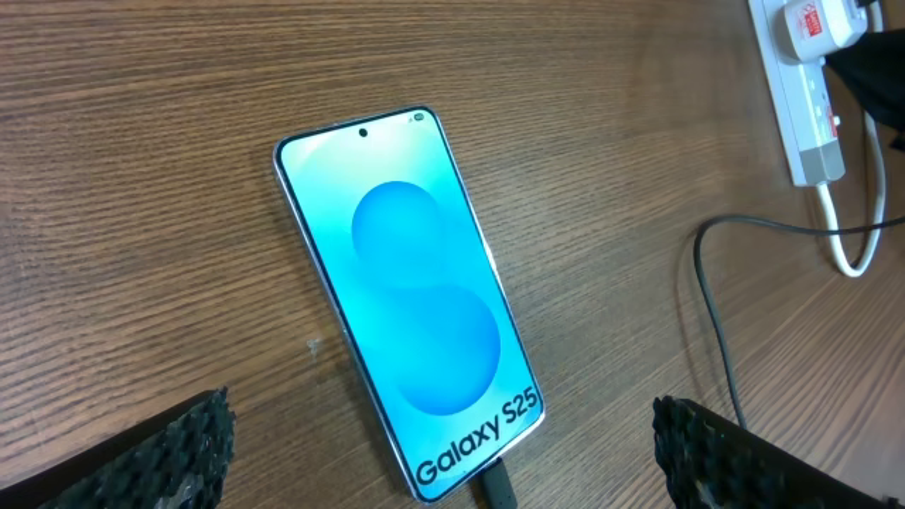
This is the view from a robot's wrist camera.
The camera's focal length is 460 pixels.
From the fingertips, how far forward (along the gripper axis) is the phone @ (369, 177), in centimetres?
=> Close to 9.7cm.
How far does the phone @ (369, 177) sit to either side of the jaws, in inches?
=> My estimate is 1.2in to the left.
